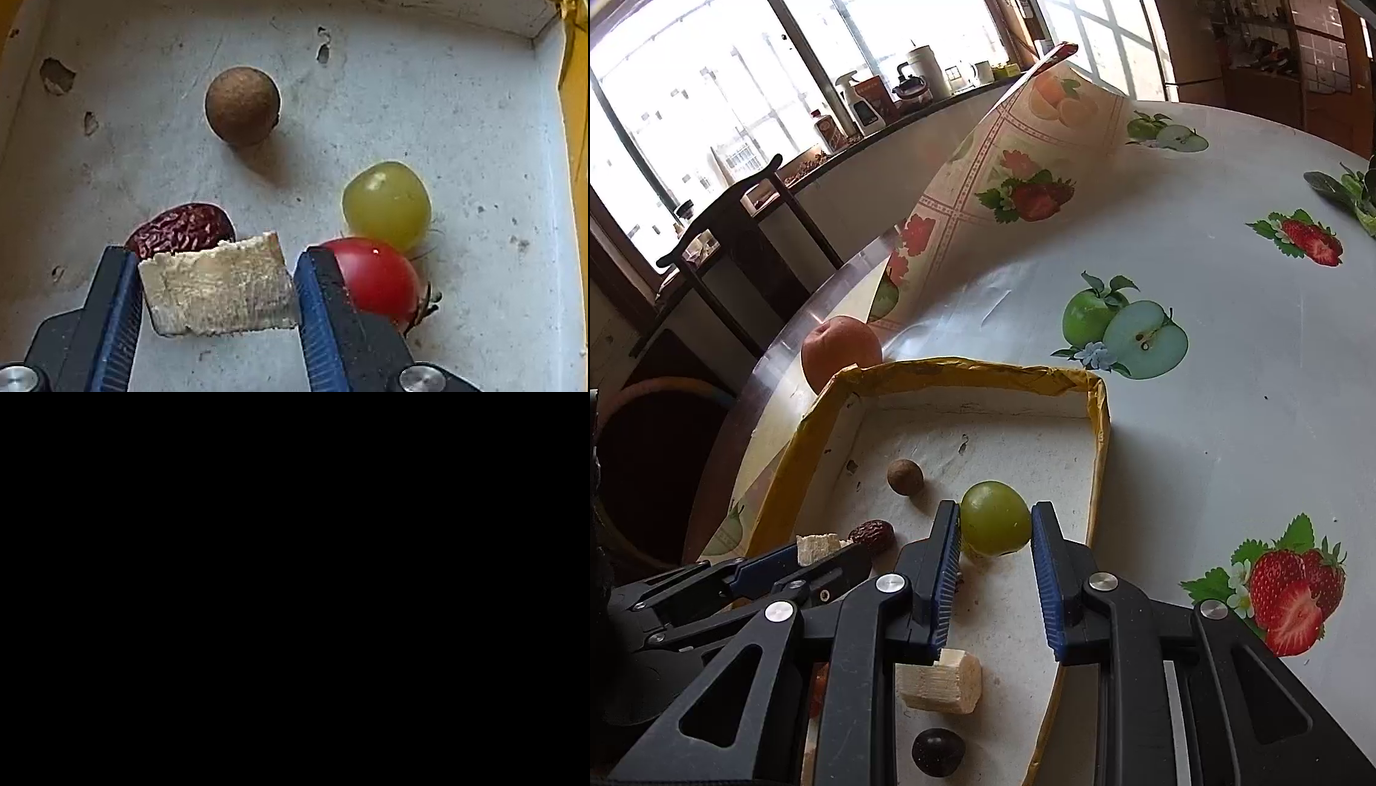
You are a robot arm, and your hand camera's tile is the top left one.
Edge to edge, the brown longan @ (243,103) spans 22 mm.
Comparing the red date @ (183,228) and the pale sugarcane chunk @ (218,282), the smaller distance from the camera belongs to the pale sugarcane chunk.
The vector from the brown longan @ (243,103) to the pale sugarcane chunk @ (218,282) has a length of 68 mm.
